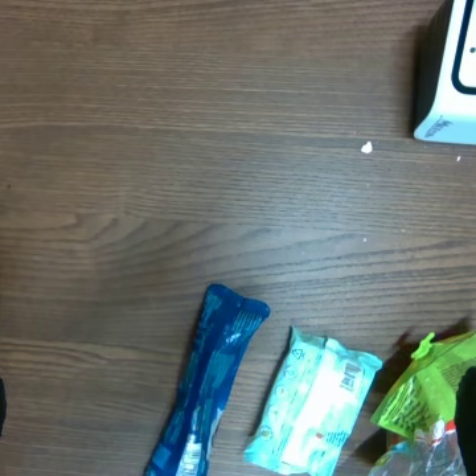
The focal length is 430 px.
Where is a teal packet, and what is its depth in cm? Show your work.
Location: (325, 374)
Edge pixels: (271, 392), (353, 425)
Apparent size = √((353 − 271)² + (425 − 392)²) = 88 px
True size ≈ 7.5 cm
Depth = focal length × true size ÷ apparent size = 430 × 7.5 ÷ 88 = 36.6 cm
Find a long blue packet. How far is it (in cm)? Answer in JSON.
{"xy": [236, 315], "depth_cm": 37.7}
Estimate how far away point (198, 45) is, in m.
0.426
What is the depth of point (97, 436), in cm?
40.4
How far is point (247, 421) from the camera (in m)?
0.403
